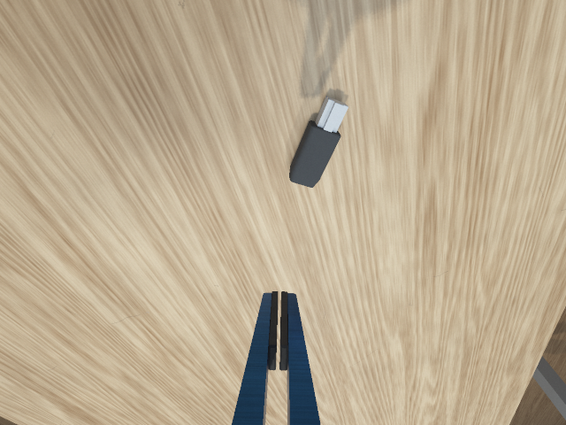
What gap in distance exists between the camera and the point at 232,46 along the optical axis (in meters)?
0.143

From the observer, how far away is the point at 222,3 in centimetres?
13.3

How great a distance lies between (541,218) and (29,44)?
1.100 feet

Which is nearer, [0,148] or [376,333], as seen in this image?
[0,148]

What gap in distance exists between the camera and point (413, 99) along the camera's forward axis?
0.541 ft

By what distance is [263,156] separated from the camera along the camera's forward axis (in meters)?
0.177

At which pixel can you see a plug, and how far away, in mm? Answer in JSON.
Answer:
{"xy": [317, 143], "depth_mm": 163}

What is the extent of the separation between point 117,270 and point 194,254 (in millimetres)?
59

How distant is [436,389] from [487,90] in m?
0.374

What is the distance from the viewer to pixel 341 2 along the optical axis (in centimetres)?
13.6

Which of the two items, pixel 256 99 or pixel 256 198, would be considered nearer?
pixel 256 99

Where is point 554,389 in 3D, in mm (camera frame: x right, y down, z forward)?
(1272, 828, 1387)

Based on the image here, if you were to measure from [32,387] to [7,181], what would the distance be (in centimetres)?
25.0

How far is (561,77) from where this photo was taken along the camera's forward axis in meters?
0.165

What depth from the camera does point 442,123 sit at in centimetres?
17.4

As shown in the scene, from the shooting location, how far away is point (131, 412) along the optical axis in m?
0.347

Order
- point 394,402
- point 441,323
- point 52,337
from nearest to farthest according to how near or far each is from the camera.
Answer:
point 52,337 → point 441,323 → point 394,402

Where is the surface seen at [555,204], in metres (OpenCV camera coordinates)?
(0.201, -0.006, 0.218)
